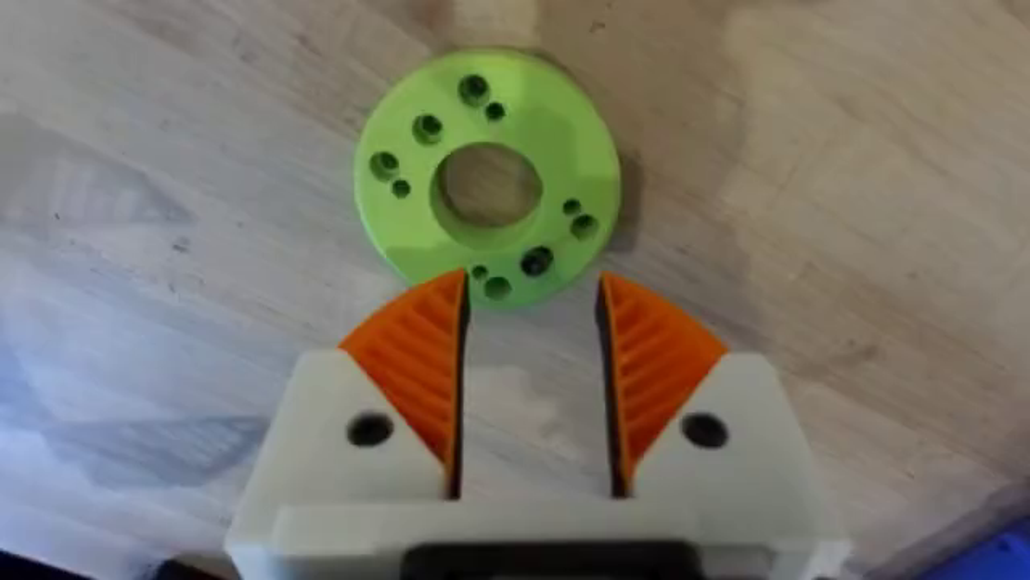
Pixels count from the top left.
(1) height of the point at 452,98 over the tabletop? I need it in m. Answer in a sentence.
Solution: Relative to the tabletop, the height of the point at 452,98 is 0.019 m.
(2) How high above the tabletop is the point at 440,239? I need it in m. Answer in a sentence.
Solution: Relative to the tabletop, the height of the point at 440,239 is 0.019 m.
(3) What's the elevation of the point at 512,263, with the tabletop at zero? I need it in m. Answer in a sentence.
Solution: The point at 512,263 is 0.019 m above the tabletop.
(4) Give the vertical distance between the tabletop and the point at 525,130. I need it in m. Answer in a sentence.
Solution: The point at 525,130 is 0.018 m above the tabletop.
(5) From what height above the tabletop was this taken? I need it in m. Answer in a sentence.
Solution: The camera is 0.204 m above the tabletop.
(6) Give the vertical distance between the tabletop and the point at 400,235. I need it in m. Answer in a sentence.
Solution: Relative to the tabletop, the height of the point at 400,235 is 0.019 m.
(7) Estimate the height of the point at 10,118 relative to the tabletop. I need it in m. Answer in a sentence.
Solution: Measured up from the tabletop, the point at 10,118 is at 0.000 m.
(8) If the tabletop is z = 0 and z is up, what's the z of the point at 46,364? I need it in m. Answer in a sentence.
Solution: The point at 46,364 is 0.000 m above the tabletop.
